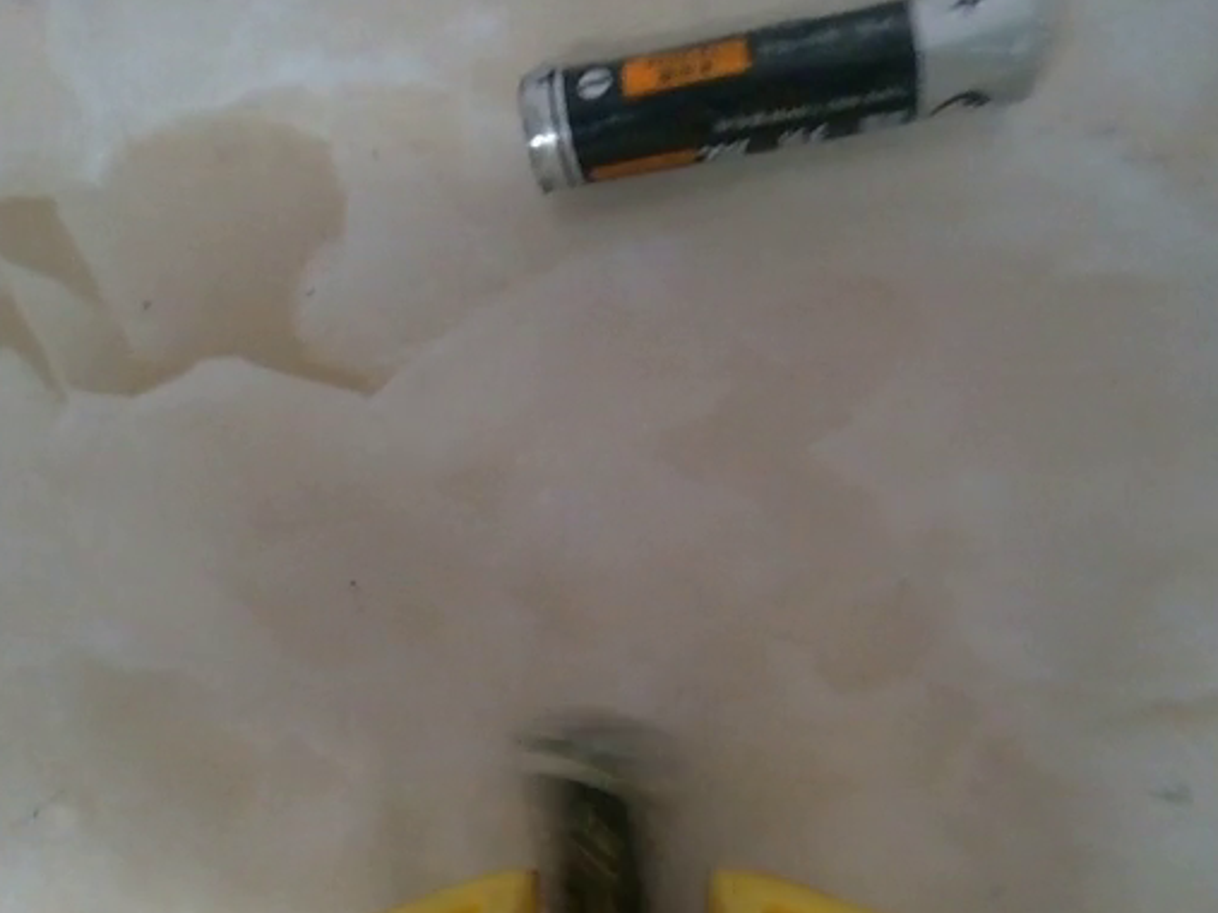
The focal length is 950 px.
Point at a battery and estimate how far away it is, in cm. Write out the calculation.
Pixel: (897, 61)
Opposite edges: (526, 135), (1044, 33)
Apparent size = sqrt((1044 - 526)^2 + (135 - 33)^2) = 528 px
Physical size ≈ 4.3 cm
Distance = focal length * physical size / apparent size = 950 * 4.3 / 528 = 7.7 cm
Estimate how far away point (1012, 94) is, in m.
0.078
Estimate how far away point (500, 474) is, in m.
0.093
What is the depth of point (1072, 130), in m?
0.082
